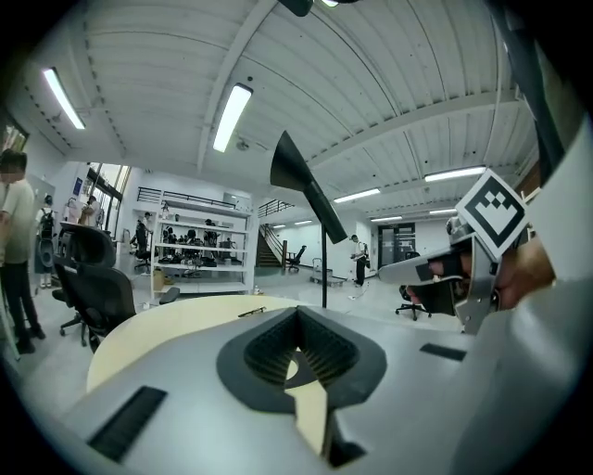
How much further away from here is the point at (x=346, y=205) than the point at (x=275, y=166) in m?

4.72 meters behind.

Farther one, the point at (x=412, y=181) or the point at (x=282, y=209)?

The point at (x=282, y=209), it's more distant.

From the point at (x=282, y=209), how far is the point at (x=370, y=140) in m?

The distance is about 4.49 meters.

Find how much deeper the point at (x=176, y=155) is than the point at (x=370, y=140) in this image. I need it in m.

by 0.52 meters

In three-dimensional space, how far apart are the point at (x=275, y=166) and the point at (x=346, y=205) in m?

About 5.23 meters.

